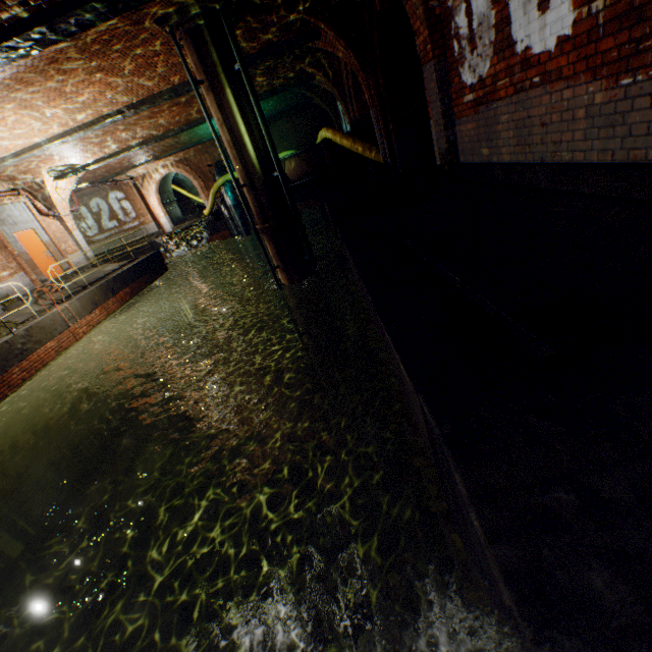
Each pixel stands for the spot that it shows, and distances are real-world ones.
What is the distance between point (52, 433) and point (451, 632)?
11075 millimetres

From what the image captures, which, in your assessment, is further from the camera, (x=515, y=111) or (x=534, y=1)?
(x=515, y=111)

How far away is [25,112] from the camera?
794cm

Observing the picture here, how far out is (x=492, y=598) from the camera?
56.5 inches

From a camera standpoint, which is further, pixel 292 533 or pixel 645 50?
pixel 292 533

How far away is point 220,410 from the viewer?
12.4m

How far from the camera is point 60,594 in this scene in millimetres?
7355

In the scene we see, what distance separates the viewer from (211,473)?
9492 millimetres

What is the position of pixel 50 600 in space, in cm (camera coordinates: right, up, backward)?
(-610, -607, -721)

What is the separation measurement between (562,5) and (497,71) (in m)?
1.14

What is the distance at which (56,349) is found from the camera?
415 inches

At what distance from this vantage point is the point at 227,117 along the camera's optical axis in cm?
725

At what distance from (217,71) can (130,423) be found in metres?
11.5

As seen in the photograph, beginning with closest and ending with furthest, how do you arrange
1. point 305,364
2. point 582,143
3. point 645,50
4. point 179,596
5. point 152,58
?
point 645,50 → point 582,143 → point 179,596 → point 152,58 → point 305,364

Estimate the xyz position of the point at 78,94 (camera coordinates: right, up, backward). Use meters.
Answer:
(-6.03, 5.66, -7.96)

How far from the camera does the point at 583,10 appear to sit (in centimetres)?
267

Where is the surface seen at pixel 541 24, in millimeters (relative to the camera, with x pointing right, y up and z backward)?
(2055, 2871, -3109)

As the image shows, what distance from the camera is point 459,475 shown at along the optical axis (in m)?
1.38

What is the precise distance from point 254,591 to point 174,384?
9666 millimetres

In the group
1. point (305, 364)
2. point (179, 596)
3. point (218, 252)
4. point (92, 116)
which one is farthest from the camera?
point (218, 252)

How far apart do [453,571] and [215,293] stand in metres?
24.3

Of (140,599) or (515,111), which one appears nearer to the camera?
(515,111)

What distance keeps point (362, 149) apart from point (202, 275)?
16.5m
